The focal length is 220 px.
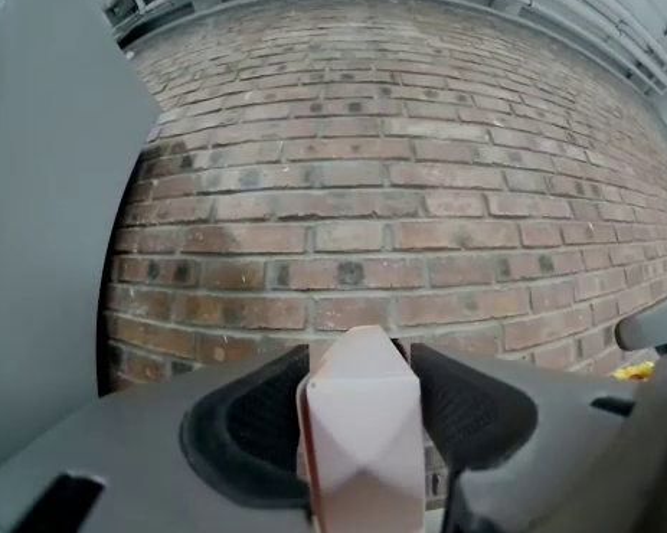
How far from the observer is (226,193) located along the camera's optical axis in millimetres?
369

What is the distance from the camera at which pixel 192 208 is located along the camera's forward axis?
37.0cm

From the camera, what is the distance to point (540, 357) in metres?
0.265

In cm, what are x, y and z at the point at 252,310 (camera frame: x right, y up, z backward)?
(-12.3, -6.8, -32.6)

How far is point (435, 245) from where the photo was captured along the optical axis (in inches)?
12.55

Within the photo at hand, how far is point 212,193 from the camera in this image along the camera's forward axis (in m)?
0.372

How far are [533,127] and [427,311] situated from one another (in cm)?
55.0

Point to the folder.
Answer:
[363, 466]

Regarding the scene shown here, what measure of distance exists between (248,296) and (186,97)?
59.3cm

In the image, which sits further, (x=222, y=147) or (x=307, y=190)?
(x=222, y=147)

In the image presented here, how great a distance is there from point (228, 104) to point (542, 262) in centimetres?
75.8

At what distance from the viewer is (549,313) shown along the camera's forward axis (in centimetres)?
27.6

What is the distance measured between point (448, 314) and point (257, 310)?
0.943 feet

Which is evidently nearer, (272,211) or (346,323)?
(346,323)

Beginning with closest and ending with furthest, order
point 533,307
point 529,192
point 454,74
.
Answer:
point 533,307
point 529,192
point 454,74

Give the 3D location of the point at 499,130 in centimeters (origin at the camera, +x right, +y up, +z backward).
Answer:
(37.0, 30.3, -34.9)

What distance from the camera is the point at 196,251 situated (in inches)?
13.87

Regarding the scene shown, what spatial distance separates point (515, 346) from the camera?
27.6 cm
